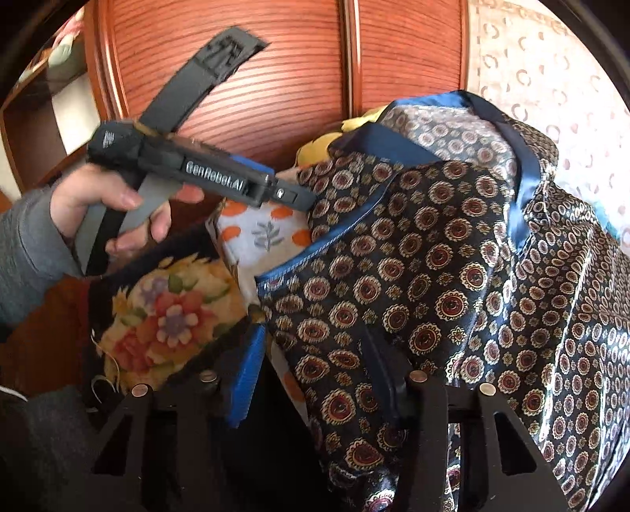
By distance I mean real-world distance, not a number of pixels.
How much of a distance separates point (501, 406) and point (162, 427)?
0.106 metres

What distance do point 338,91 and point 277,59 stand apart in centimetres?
24.4

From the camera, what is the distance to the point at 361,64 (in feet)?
1.973

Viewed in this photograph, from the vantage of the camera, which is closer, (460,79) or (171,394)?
(171,394)

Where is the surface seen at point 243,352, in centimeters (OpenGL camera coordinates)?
(-2.7, -3.2, -8.7)

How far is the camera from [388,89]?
2.337 feet

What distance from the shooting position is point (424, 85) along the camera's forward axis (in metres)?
0.758

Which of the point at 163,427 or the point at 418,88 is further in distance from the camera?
the point at 418,88

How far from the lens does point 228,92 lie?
1.704ft

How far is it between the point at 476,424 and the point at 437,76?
1.227m

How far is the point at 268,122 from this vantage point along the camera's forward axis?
64.1cm

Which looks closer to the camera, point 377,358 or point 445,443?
point 445,443

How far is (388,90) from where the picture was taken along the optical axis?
0.716m

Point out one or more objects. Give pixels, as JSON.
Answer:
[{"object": "flowered blanket", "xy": [169, 315]}]

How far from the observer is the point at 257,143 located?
67.3cm

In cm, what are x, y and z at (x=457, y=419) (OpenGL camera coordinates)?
(4.7, -5.0, -6.0)

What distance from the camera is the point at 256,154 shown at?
0.700m

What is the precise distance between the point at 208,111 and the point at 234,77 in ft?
0.386
